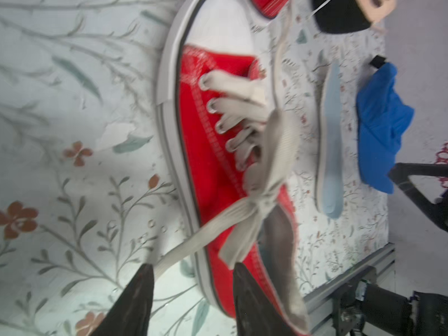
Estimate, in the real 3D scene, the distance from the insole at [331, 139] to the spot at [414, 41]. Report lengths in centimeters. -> 54.5
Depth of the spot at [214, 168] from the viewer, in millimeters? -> 137
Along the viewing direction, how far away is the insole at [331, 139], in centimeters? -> 33.2
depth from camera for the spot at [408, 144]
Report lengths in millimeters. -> 627
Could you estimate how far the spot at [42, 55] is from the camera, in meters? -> 0.092
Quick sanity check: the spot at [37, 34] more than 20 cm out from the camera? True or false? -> False
